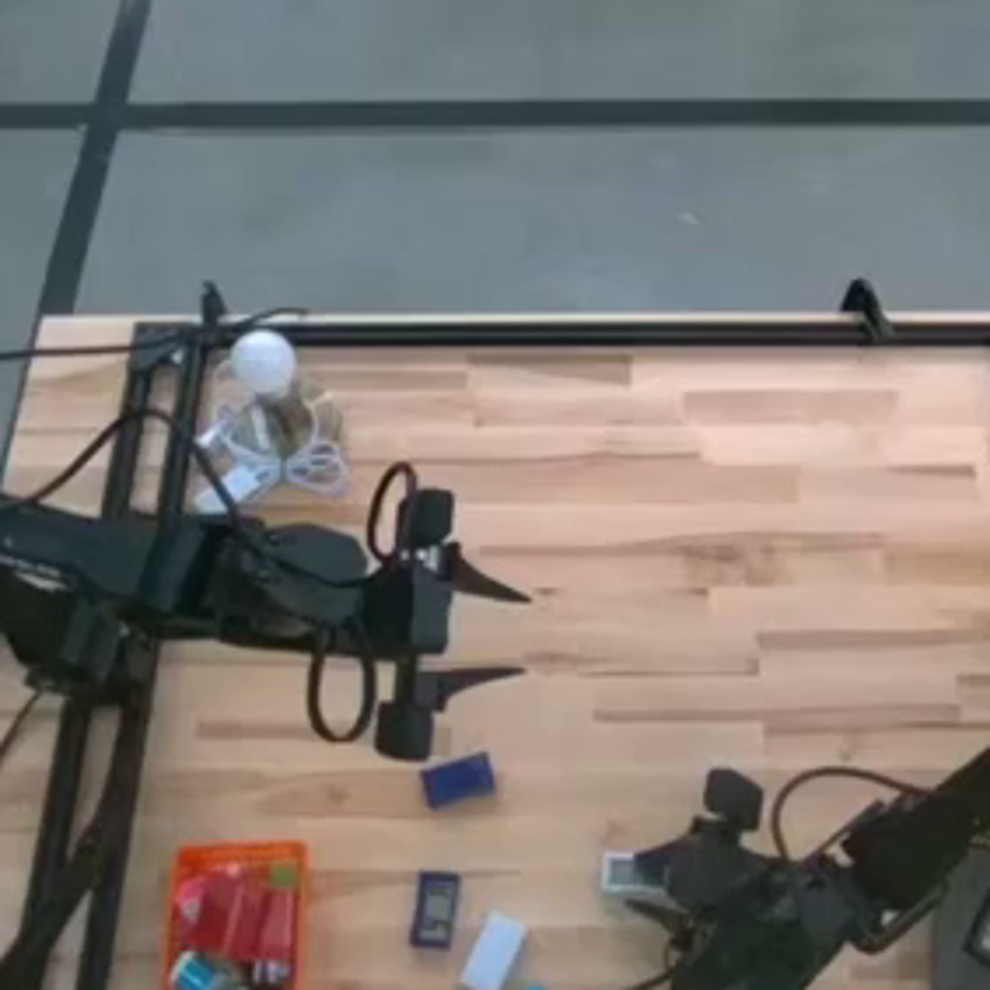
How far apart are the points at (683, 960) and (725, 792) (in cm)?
13.3
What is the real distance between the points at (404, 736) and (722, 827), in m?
0.307
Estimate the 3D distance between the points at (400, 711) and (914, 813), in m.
0.357
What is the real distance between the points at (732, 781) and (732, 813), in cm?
2.5
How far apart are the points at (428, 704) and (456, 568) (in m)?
0.095
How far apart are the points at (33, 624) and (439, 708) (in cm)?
35.1
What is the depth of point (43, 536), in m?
0.689
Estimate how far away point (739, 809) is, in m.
0.908
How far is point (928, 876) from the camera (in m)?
0.760
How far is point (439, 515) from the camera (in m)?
0.773
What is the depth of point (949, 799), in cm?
73.9
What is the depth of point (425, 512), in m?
0.773
